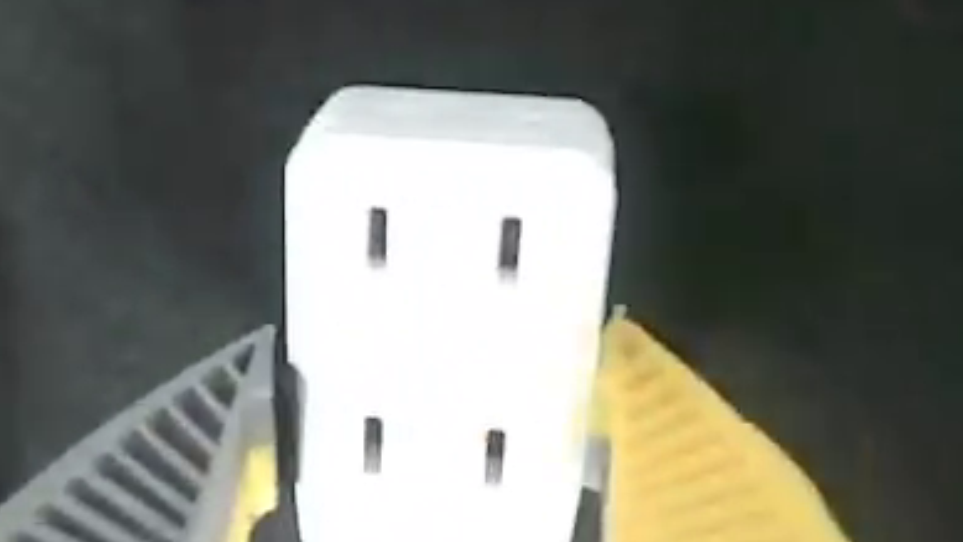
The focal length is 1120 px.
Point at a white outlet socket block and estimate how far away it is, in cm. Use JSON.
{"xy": [446, 216], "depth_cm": 10.2}
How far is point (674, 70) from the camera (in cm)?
11.5
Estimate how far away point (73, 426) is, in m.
0.139
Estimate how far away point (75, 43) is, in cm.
12.4
